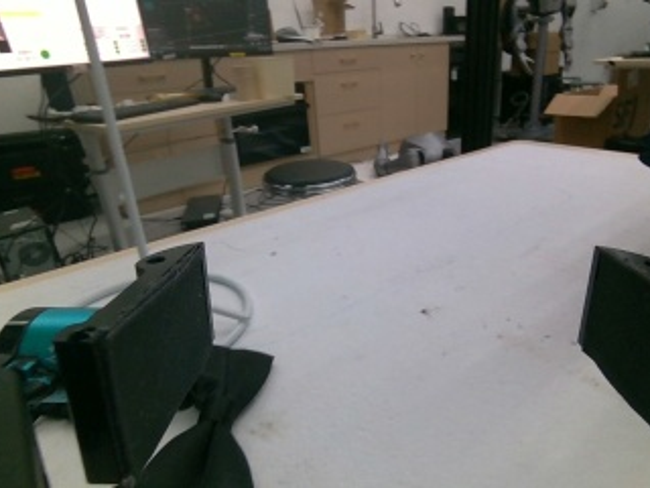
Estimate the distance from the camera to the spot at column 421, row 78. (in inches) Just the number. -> 130.9
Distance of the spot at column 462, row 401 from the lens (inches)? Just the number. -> 8.3
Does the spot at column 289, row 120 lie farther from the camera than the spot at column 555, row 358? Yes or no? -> Yes.
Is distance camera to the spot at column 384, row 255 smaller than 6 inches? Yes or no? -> No.
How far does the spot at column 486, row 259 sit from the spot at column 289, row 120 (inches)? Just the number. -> 107.6
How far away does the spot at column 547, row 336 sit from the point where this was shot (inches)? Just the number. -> 9.8
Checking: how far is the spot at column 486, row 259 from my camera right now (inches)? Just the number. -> 13.5
